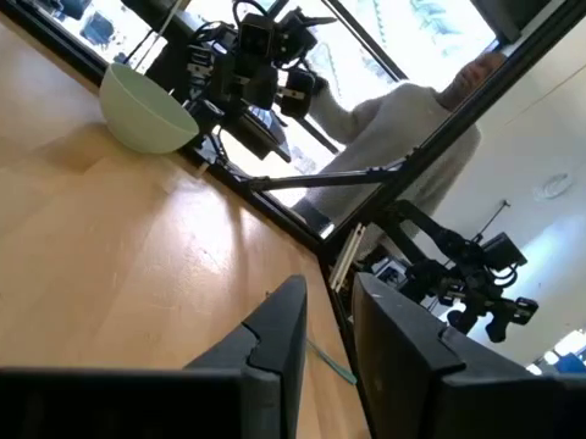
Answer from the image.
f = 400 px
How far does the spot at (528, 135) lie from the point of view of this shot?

I'd say 2851 millimeters.

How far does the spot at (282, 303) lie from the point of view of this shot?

I'd say 83 millimeters.

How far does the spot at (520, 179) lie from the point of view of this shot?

I'd say 2908 millimeters.

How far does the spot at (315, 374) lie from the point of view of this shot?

I'd say 480 millimeters.

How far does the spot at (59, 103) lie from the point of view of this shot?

I'd say 517 millimeters.

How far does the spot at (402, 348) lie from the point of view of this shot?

I'd say 68 millimeters.

